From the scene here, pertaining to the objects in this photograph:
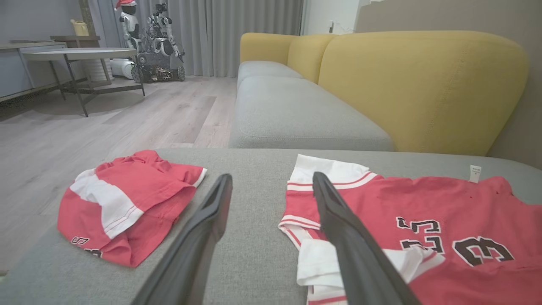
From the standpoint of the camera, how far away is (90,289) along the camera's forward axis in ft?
0.654

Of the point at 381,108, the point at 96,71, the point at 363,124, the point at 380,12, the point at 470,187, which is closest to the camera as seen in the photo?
the point at 470,187

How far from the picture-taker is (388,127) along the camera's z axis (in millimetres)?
799

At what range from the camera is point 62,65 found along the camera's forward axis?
1947mm

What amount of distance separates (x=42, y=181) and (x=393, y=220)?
1359 mm

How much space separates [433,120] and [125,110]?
6.934 ft

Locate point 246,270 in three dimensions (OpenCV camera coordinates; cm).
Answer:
(-2.7, 11.9, 22.3)

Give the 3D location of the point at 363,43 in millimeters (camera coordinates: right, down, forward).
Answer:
(460, -586, 1011)

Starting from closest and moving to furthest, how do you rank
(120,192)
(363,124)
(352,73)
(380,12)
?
1. (120,192)
2. (363,124)
3. (352,73)
4. (380,12)

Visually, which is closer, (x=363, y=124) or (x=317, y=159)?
(x=317, y=159)

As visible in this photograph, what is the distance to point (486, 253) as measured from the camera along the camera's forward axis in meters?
0.243

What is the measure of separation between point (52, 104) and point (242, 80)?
1.807m

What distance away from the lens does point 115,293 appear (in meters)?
0.198

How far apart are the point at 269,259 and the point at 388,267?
0.199 meters

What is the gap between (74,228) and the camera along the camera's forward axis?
9.98 inches

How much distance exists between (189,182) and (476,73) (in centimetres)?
79.4

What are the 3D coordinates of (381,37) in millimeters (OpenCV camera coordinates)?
(496, -558, 911)

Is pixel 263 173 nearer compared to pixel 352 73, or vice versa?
pixel 263 173

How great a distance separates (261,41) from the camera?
103.96 inches

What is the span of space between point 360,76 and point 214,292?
1.095 metres

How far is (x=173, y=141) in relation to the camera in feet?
4.344

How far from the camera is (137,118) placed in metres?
1.616
